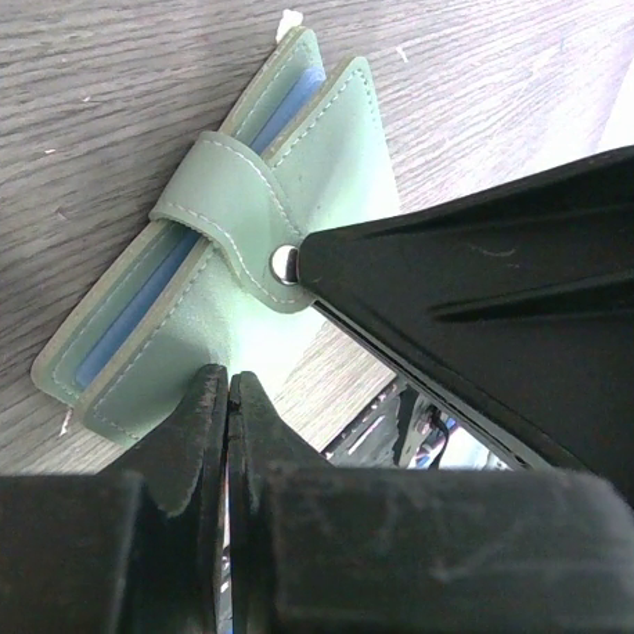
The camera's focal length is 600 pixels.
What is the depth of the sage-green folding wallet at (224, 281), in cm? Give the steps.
Real size ≈ 10.5 cm
Opposite edges: (109, 438), (371, 83)
Size in the image = √((371 - 109)² + (438 - 83)²) = 441 px
Distance = focal length × real size / size in the image = 600 × 10.5 / 441 = 14.3 cm
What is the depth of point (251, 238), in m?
0.13
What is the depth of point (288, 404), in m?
0.23
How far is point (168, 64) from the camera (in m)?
0.12
